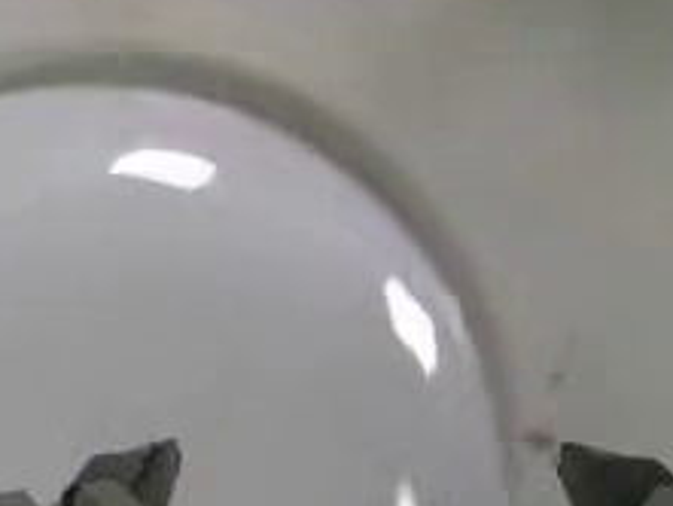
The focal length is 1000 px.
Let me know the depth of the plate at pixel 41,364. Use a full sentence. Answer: The distance between the lens and the plate at pixel 41,364 is 0.370 m.
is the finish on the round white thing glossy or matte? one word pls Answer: Glossy
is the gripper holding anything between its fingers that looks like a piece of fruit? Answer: No, there's no fruit between the fingers.
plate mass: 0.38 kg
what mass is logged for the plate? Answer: 0.38 kg
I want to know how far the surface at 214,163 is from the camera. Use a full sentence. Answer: Measured from the camera, the surface at 214,163 is 0.386 m away.
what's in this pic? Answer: A close-up from above a pale surface shows part of a shiny round white object that looks like a plate, with dark gripper fingertips at the bottom edge.
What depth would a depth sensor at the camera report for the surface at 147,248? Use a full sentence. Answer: Measured from the camera, the surface at 147,248 is 0.380 m away.
